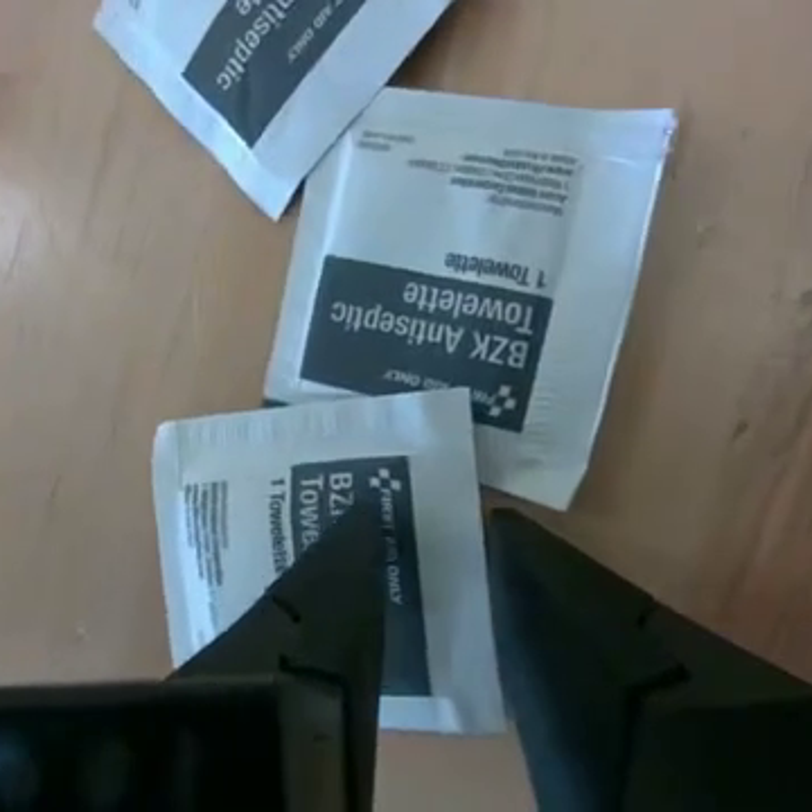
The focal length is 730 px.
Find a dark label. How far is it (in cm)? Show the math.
Position in the image: (413, 330)
Opposite edges: (315, 312), (538, 366)
Apparent size = √((538 - 315)² + (366 - 312)²) = 229 px
Real size ≈ 3.2 cm
Distance = focal length · real size / apparent size = 730 · 3.2 / 229 = 10.2 cm
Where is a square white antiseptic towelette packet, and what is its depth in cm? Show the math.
Position in the image: (479, 201)
Opposite edges: (299, 230), (627, 313)
Apparent size = √((627 - 299)² + (313 - 230)²) = 338 px
Real size ≈ 4.7 cm
Distance = focal length · real size / apparent size = 730 · 4.7 / 338 = 10.2 cm
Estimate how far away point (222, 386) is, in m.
0.11
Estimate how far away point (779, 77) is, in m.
0.09
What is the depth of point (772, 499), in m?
0.09
